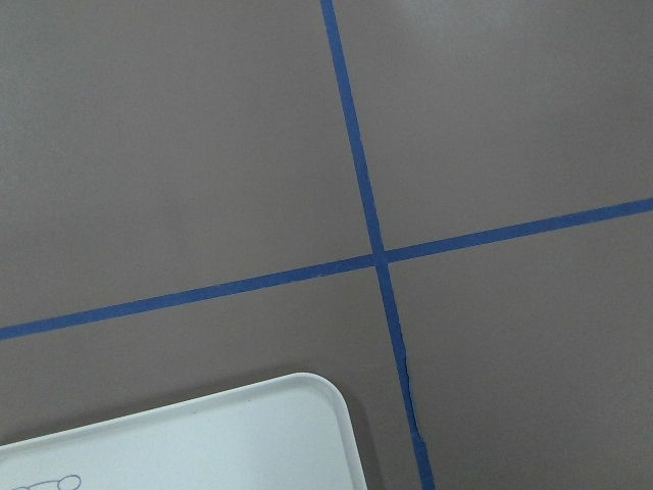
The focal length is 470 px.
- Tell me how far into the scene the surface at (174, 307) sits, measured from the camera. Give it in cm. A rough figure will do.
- The camera is 39 cm from the surface at (174, 307).
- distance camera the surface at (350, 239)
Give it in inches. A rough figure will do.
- The camera is 15 in from the surface at (350, 239).
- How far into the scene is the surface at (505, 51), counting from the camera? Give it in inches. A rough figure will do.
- Estimated at 16 in.
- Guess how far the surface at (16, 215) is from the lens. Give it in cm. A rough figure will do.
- About 40 cm from the camera.
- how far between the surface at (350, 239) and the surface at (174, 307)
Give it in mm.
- It's about 153 mm.
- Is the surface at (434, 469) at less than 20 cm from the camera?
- No
